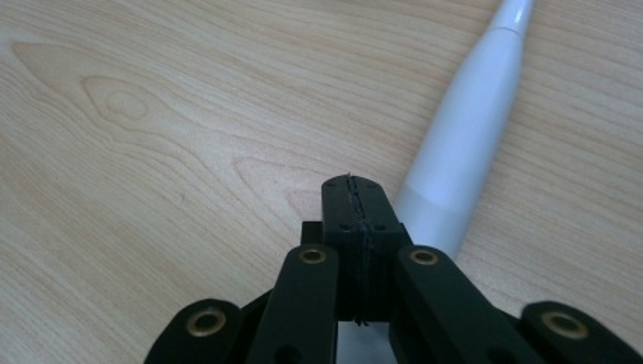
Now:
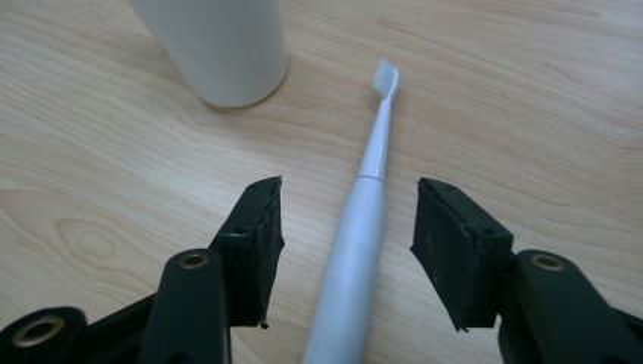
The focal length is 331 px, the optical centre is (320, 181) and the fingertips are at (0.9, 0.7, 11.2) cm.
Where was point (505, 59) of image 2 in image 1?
out of view
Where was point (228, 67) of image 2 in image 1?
out of view
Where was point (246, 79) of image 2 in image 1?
out of view
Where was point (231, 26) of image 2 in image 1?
out of view
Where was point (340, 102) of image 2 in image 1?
out of view
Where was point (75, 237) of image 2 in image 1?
[102, 95]
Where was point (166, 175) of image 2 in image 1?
[213, 33]
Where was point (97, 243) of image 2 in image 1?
[129, 102]
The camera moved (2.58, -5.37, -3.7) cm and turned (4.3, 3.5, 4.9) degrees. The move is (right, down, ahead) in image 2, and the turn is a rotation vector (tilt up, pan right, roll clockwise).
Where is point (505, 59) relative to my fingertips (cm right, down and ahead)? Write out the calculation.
In image 1: out of view, so can't triangulate
Estimated depth ≈ 22.0 cm
Right of the camera = (x - centre x) · depth / focal length = (505 - 320) · 22.0 / 331 = 12.3 cm
Down from the camera = (y - centre y) · depth / focal length = (59 - 181) · 22.0 / 331 = -8.1 cm
Offset = (right, down, depth) - fingertips = (12.3, -8.1, 22.0) - (0.9, 0.7, 11.2) = (11.4, -8.8, 10.8) cm
Is that point where the fingertips would close? no
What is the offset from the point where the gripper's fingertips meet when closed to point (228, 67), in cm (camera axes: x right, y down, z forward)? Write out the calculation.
In image 1: out of view, so can't triangulate
Estimated depth ≈ 18.8 cm
Right of the camera = (x - centre x) · depth / focal length = (228 - 320) · 18.8 / 331 = -5.2 cm
Down from the camera = (y - centre y) · depth / focal length = (67 - 181) · 18.8 / 331 = -6.5 cm
Offset = (right, down, depth) - fingertips = (-5.2, -6.5, 18.8) - (0.9, 0.7, 11.2) = (-6.1, -7.2, 7.6) cm
Is that point where the fingertips would close? no
